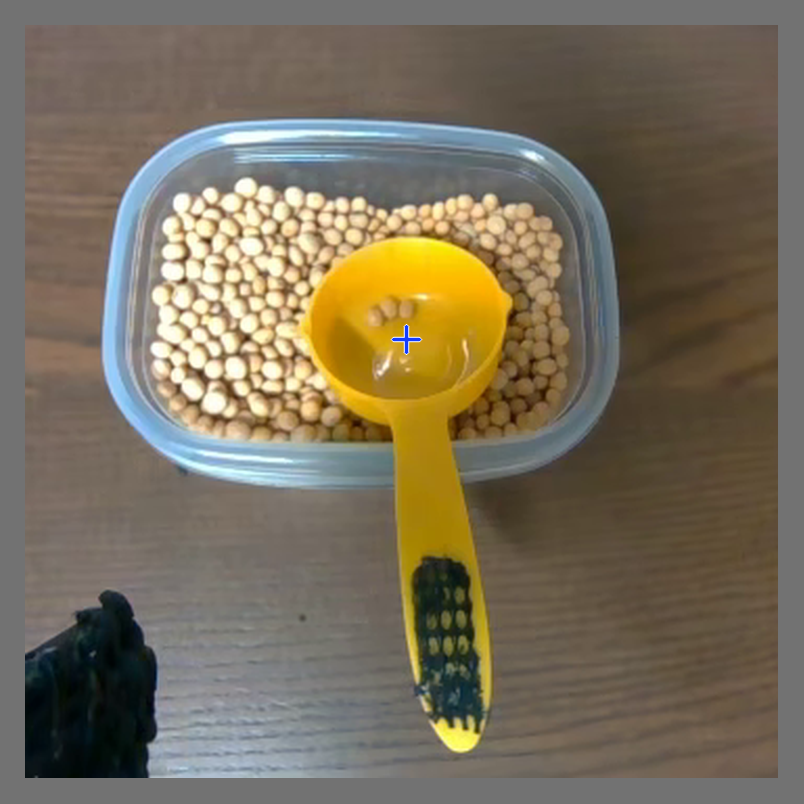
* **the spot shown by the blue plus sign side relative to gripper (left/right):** left
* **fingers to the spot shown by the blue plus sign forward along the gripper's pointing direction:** 6.3 inches
